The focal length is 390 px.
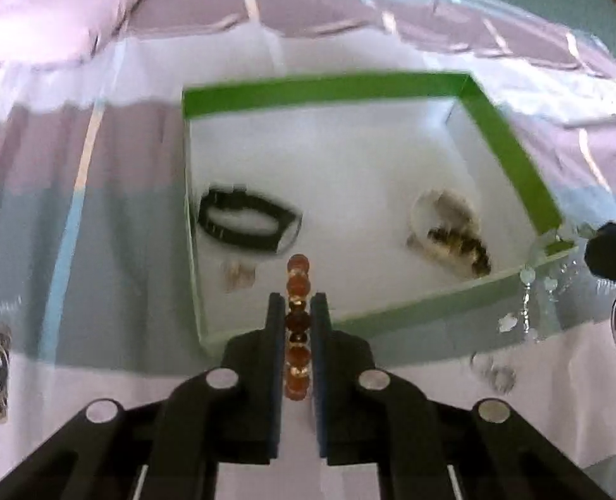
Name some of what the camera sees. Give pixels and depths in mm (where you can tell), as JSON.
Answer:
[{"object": "bed", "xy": [42, 158], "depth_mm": 321}, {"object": "black watch", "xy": [248, 222]}, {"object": "green box", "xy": [511, 138], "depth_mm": 304}]

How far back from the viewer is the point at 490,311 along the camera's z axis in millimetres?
301

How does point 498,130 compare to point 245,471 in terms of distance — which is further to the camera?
point 498,130

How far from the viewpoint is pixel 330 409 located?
0.079 m

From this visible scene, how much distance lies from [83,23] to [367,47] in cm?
36.7

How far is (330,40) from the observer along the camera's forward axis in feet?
1.478

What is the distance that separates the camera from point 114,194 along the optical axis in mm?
315

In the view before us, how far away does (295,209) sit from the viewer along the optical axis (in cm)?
32.8

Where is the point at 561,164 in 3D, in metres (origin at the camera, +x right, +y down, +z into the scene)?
(0.298, -0.092, 0.377)

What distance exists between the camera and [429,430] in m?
0.067

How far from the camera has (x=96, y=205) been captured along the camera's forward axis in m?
0.307

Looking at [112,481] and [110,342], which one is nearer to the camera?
[112,481]

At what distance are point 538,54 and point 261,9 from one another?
0.474 meters

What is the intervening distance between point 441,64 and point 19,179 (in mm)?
526

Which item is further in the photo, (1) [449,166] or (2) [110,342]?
(1) [449,166]

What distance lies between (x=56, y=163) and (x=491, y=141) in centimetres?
42.7

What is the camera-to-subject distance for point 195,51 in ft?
1.387

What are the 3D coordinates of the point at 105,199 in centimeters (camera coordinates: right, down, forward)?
(-17.9, -4.1, 31.1)
